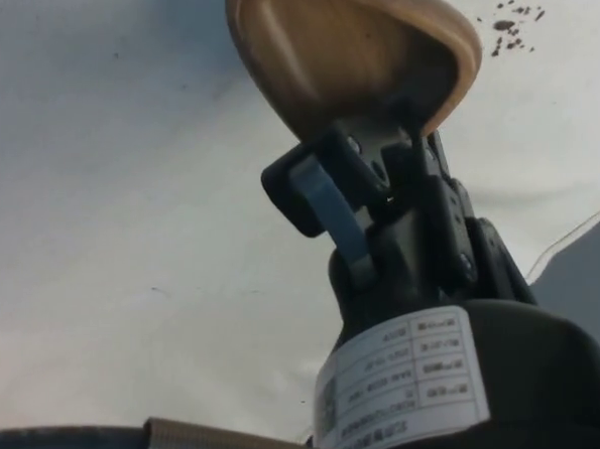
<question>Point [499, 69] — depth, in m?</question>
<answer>0.363</answer>
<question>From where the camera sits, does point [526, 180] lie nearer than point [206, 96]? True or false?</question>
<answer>False</answer>
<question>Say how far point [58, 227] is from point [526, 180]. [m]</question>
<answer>0.338</answer>
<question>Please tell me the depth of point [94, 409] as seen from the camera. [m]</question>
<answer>0.494</answer>
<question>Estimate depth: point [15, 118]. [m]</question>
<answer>0.268</answer>
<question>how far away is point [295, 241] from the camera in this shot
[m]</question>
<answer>0.419</answer>
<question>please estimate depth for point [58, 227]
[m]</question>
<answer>0.327</answer>
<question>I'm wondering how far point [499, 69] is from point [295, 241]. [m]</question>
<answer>0.168</answer>
